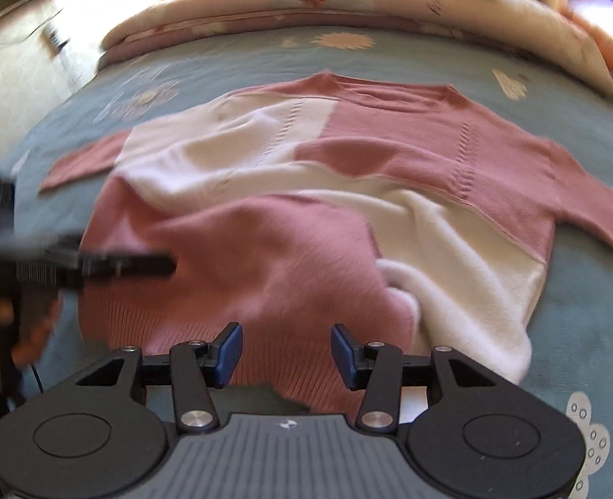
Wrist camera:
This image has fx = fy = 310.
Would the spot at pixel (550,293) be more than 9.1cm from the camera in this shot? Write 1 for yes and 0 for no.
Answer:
1
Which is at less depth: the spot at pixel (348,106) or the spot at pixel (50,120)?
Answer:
spot at pixel (348,106)
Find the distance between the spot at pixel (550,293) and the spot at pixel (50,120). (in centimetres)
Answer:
126.6
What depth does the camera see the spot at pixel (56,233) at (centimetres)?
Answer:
32.4
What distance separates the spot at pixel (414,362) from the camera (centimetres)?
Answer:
8.7
